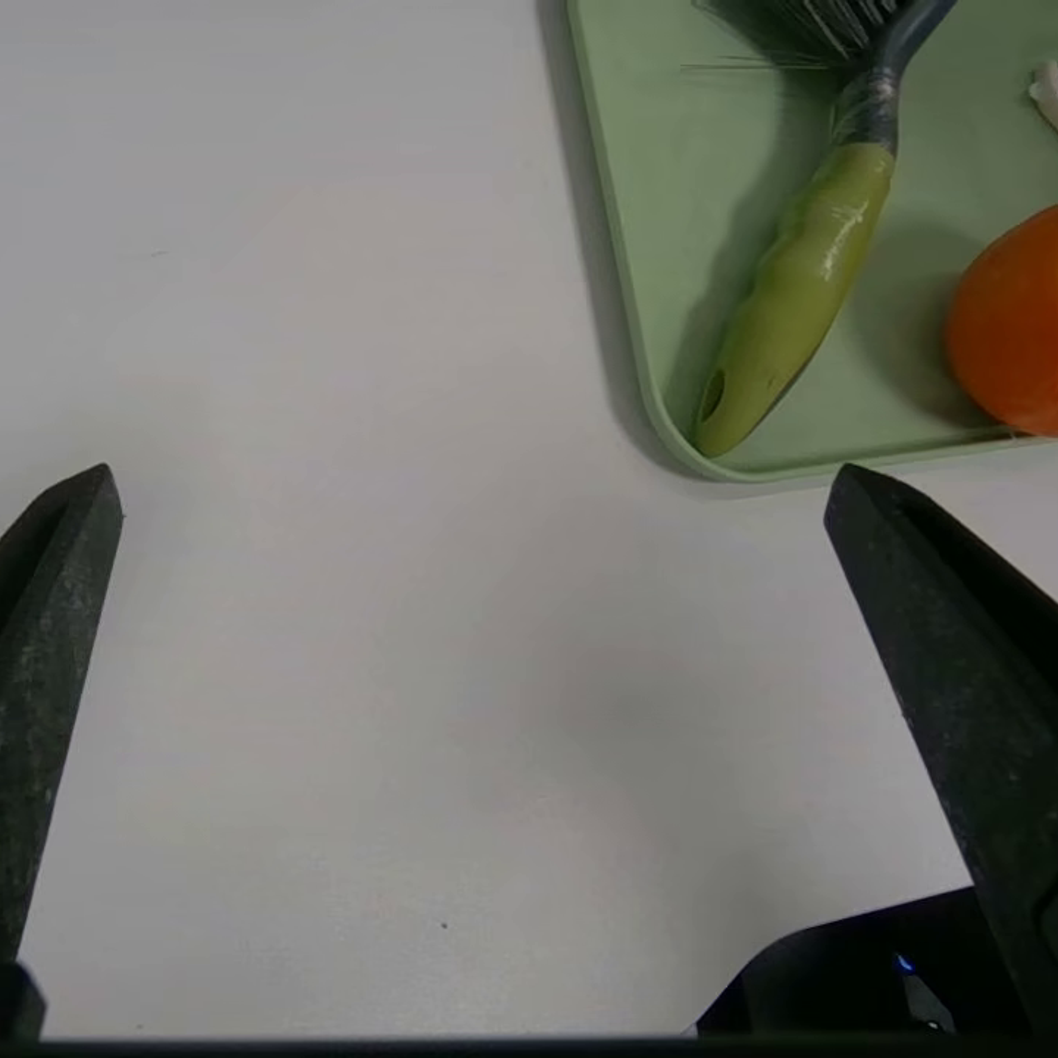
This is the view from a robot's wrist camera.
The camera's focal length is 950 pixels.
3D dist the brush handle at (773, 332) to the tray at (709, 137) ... 0.084 metres
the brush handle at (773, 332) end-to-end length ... 0.117 metres
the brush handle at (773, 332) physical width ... 0.027 metres
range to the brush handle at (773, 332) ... 0.295 metres
